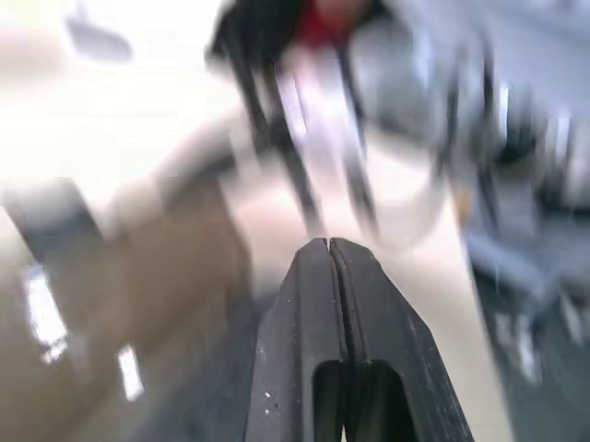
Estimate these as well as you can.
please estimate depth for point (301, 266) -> The camera depth at point (301, 266) is 73 millimeters.
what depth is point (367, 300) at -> From the lens, point (367, 300) is about 64 millimeters away.
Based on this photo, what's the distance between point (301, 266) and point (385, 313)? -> distance from point (301, 266) to point (385, 313) is roughly 19 millimeters
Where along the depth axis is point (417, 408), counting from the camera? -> From the viewpoint of this photo, point (417, 408) is 49 millimeters away.
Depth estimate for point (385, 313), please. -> The image puts point (385, 313) at a depth of 62 millimeters.
